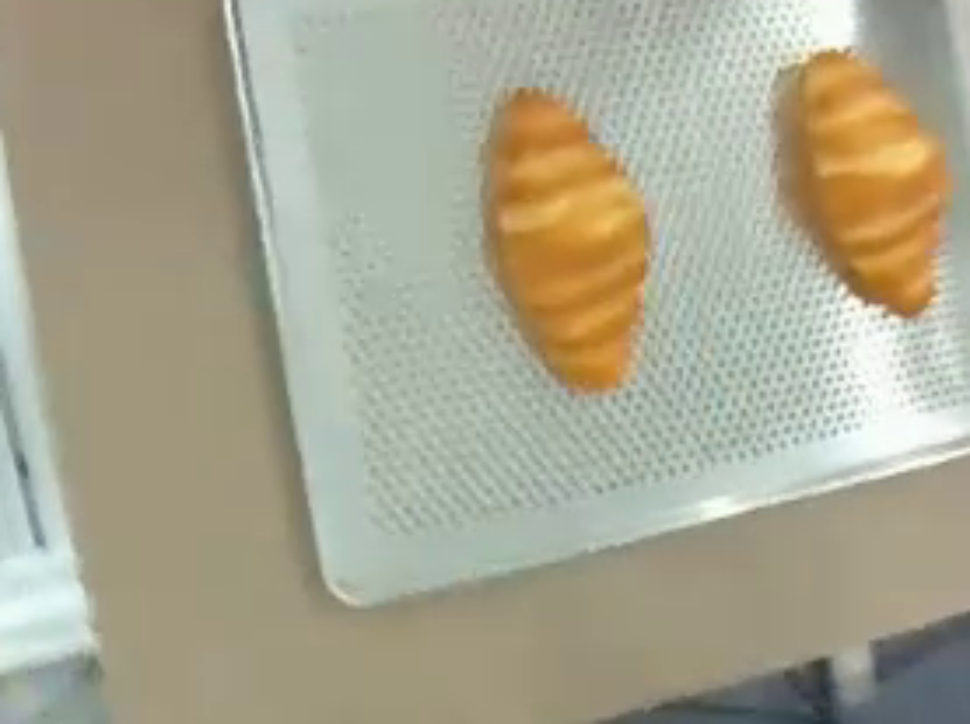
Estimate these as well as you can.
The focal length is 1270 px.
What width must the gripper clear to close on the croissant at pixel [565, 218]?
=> 0.071 m
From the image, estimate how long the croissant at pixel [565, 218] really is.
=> 0.129 m
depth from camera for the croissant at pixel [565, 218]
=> 0.562 m
